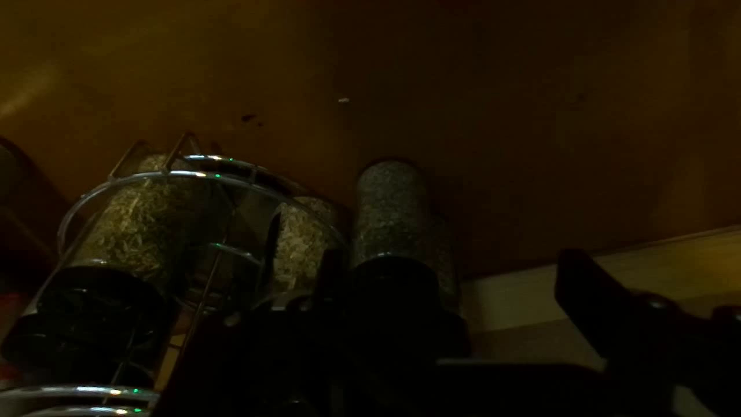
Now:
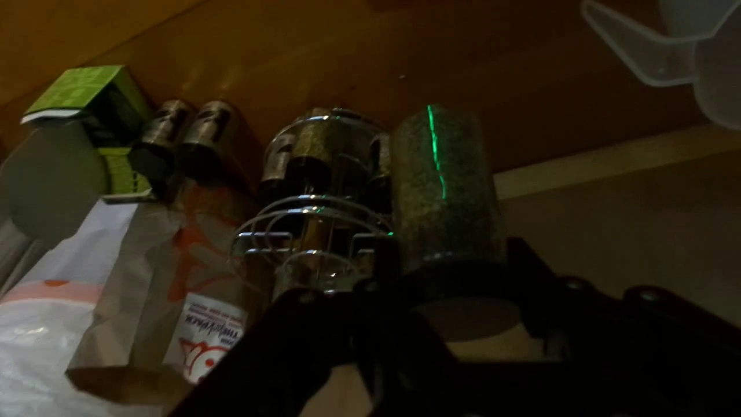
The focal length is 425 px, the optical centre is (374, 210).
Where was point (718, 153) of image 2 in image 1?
out of view
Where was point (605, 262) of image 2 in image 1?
out of view
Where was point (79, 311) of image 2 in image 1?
out of view
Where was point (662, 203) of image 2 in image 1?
out of view
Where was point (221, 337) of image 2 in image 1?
out of view
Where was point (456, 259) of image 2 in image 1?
moved
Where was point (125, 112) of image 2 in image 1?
out of view
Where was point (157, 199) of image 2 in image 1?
out of view
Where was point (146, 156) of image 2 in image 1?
out of view
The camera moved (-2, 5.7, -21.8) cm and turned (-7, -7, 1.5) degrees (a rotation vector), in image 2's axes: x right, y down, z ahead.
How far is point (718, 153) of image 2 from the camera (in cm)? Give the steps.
Same point in image 1: out of view, so can't triangulate
Depth by eye ≈ 41.8 cm
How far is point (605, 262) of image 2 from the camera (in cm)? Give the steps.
Same point in image 1: out of view, so can't triangulate
Depth by eye ≈ 39.8 cm
